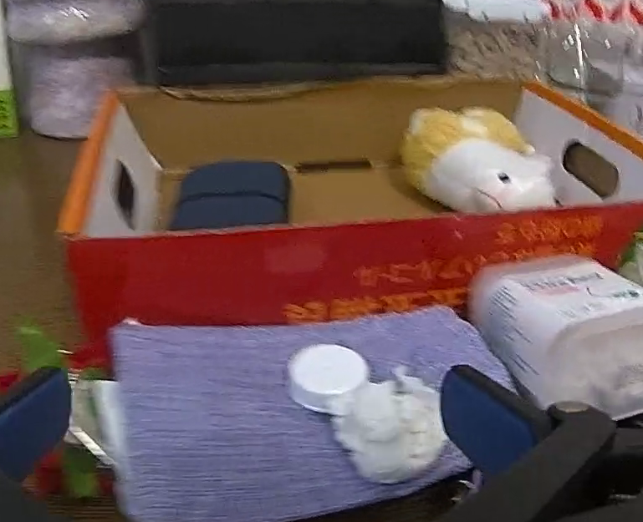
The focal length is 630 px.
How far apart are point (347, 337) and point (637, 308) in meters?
0.117

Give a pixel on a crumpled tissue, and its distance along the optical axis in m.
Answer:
[388, 425], 0.202 m

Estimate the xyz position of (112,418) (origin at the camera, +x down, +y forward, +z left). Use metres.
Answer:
(0.055, 0.202, 0.071)

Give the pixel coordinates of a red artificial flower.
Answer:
(48, 474)

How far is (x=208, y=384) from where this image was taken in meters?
0.224

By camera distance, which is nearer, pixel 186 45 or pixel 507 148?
pixel 507 148

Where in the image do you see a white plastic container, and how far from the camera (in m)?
[580, 329], 0.206 m

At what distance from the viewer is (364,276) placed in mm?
267

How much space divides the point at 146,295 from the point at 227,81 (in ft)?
1.119

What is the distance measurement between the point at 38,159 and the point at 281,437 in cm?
40.6

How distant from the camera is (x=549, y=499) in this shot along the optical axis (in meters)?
0.073

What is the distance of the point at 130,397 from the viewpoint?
208 mm

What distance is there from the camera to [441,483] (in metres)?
0.216

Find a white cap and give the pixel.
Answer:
(327,377)

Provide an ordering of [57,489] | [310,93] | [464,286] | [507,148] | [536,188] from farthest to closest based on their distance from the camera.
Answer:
[310,93], [507,148], [536,188], [464,286], [57,489]

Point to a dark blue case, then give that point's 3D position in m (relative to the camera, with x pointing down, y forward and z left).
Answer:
[233,195], at (-0.038, 0.363, 0.051)

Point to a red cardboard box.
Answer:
(346, 262)

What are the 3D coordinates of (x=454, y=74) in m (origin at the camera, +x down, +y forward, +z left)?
(-0.176, 0.572, -0.130)

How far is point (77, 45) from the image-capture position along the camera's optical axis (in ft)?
1.658

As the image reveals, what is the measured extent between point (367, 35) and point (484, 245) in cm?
33.0

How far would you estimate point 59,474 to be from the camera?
0.642 feet

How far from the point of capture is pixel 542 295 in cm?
23.4

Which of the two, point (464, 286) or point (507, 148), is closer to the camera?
point (464, 286)
